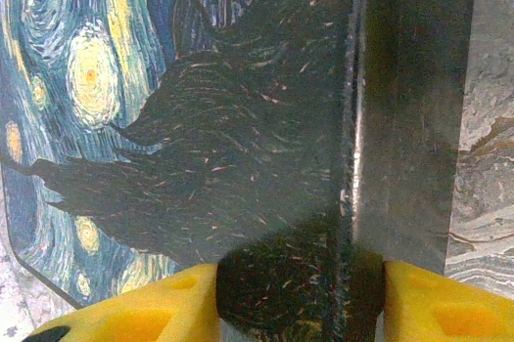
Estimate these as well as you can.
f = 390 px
<question>The Starry Night box at [174, 104], relative to the gripper: left side or right side?</question>
<answer>left</answer>
<question>how much further does the gripper need to advance to be level with the Starry Night box at [174, 104]
No need to be exact.</question>
<answer>2 cm</answer>
<question>Identify whether the end effector should move up or down in the wrist image to point at the Starry Night box at [174, 104].</question>
<answer>up</answer>
